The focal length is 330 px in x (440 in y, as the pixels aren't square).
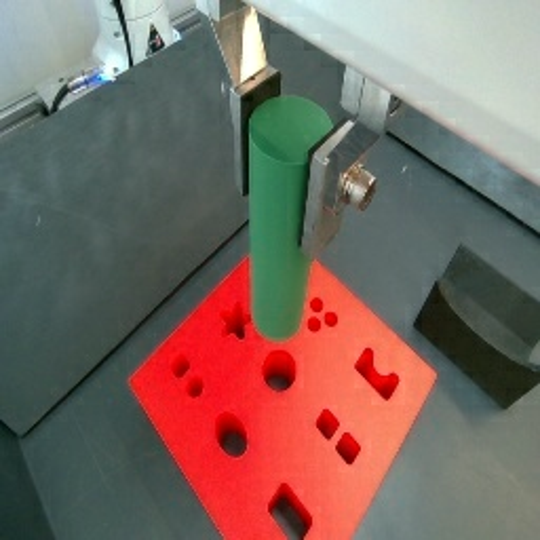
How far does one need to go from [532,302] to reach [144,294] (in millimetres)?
481

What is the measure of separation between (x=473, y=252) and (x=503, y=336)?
0.344 feet

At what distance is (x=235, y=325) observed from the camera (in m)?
0.394

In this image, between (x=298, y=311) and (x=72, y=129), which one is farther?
(x=72, y=129)

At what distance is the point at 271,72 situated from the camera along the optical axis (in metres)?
0.133

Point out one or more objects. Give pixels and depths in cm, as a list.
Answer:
- red block [285,401]: 33.0 cm

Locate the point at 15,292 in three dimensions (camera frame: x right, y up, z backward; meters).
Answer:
(-0.247, -0.015, -0.325)

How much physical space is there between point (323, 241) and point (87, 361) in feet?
1.170

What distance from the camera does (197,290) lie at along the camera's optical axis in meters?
0.453

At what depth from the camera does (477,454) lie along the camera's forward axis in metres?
0.352

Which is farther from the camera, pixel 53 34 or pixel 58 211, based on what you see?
pixel 53 34

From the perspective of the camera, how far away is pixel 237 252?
0.481m

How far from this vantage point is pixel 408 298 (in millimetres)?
441

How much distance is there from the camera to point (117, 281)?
0.401 metres

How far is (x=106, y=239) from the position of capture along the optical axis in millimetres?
388

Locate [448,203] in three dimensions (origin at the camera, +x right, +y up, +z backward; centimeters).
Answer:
(29.2, 8.2, -52.0)

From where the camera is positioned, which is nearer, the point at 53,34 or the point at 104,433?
the point at 104,433

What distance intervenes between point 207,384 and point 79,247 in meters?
0.185
